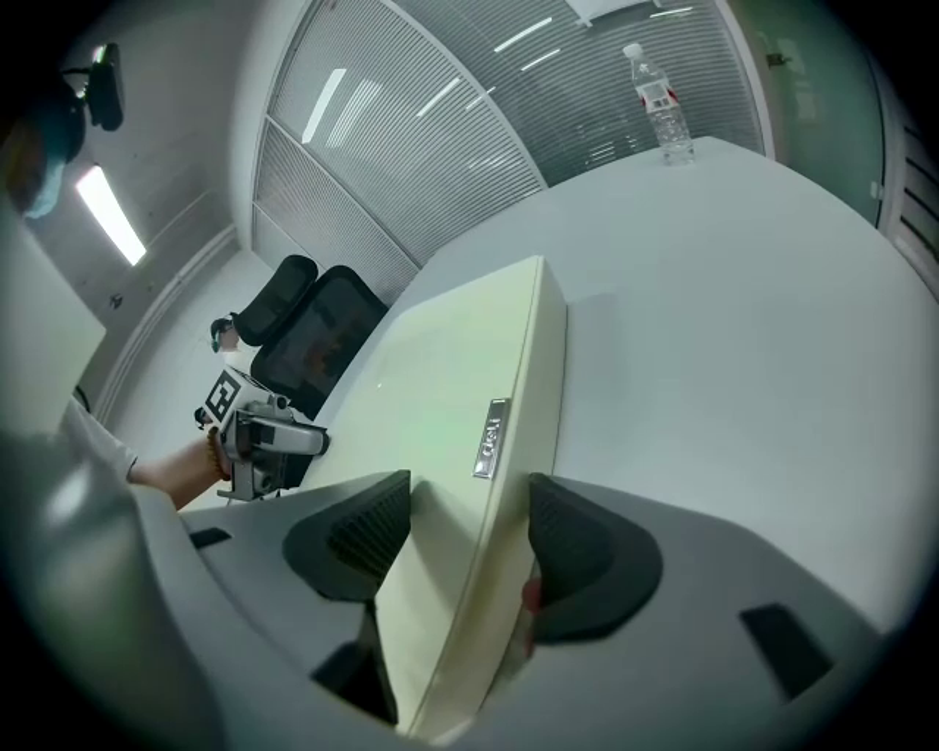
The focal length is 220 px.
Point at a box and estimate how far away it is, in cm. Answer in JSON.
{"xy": [440, 427], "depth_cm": 11.1}
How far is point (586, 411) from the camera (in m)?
0.132
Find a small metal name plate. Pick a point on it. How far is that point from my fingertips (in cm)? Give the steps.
Where the fingertips would meet: pixel (457, 477), depth ≈ 10.7 cm
Small metal name plate: pixel (493, 439), depth ≈ 9.7 cm
Ahead = object depth - fingertip depth = 9.7 - 10.7 = -1.0 cm
Right of the fingertips ≈ 1.7 cm
Down from the fingertips ≈ -2.3 cm
Total distance = sqrt(ahead^2 + right^2 + down^2) = sqrt((-1.0)^2 + 1.7^2 + (-2.3)^2) = 3.0 cm
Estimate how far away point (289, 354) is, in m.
0.506
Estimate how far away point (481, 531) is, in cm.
7.8
